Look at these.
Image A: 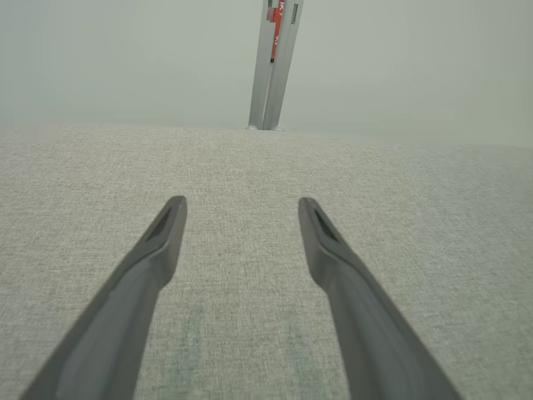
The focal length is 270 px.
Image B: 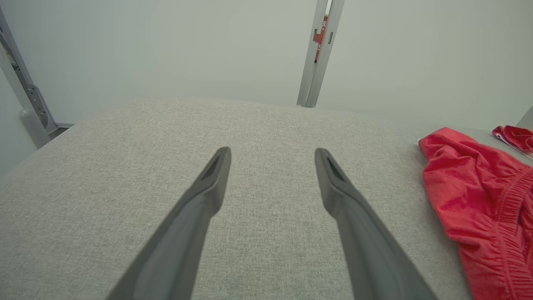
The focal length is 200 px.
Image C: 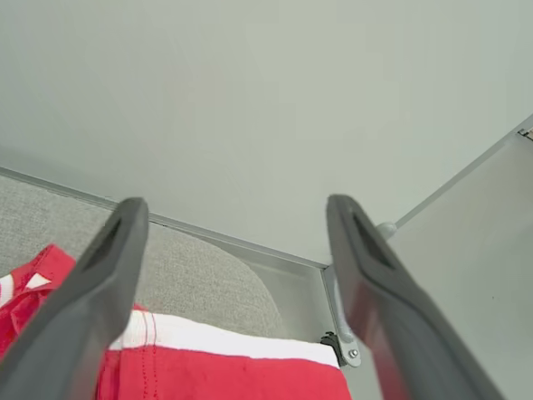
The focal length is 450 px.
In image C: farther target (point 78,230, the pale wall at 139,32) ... pale wall at 139,32
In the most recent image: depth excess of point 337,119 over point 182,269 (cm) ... 29
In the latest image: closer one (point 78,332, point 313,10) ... point 78,332
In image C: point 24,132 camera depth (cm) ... 59
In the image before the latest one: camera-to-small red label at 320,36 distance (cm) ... 65
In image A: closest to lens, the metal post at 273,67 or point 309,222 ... point 309,222
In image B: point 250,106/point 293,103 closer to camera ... point 250,106
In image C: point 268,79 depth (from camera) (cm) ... 58
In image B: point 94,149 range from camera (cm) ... 27
